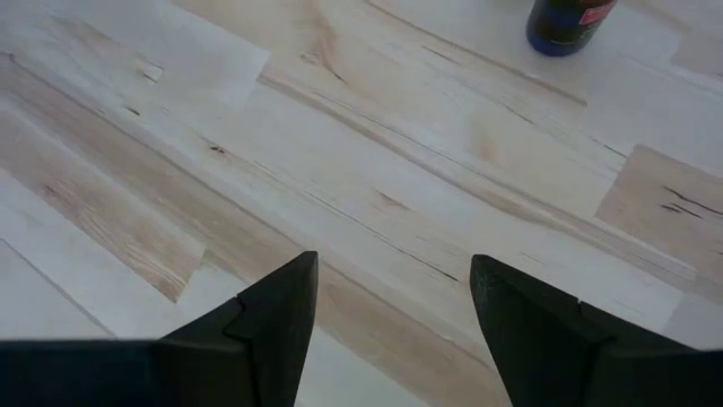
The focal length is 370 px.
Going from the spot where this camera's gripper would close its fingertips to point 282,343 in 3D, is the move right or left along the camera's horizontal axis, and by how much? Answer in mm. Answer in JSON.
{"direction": "left", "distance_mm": 27}

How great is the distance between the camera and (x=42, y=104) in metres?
0.283

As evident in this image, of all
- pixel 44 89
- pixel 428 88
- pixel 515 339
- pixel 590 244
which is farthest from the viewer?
pixel 44 89

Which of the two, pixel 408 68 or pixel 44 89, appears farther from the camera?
pixel 44 89

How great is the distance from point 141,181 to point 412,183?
0.189 m

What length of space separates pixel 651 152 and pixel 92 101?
14.36 inches

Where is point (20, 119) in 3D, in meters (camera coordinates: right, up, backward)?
(-0.270, 0.068, -0.287)

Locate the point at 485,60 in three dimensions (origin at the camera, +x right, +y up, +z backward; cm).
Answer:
(7.0, 8.3, -20.9)

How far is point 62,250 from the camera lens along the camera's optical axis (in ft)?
0.875

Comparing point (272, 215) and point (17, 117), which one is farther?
point (17, 117)

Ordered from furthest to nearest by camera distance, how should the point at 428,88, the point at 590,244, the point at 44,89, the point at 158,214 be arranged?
the point at 44,89 > the point at 158,214 > the point at 428,88 > the point at 590,244

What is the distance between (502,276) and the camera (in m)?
0.088

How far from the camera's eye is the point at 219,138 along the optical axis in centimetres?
24.4

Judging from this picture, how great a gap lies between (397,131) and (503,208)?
74 millimetres

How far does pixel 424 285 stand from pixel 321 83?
13.8cm

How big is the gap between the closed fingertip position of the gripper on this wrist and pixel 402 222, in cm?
10.4

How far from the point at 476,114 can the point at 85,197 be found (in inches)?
10.94

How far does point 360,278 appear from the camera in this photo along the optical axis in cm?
21.4

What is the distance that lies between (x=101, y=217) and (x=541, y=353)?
0.294m

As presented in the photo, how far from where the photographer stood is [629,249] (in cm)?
18.4

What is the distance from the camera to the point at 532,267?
0.194m

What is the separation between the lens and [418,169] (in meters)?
0.212

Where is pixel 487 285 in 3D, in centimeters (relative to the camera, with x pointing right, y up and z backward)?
(3.2, -2.0, -9.3)

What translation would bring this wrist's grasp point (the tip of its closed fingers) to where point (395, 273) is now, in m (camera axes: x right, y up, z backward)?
(0.009, -0.020, -0.101)

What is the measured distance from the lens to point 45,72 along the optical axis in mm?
285

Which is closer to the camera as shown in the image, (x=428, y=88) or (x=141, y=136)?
(x=428, y=88)

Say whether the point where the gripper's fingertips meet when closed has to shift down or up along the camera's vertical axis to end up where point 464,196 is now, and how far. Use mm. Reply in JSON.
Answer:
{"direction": "up", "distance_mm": 24}
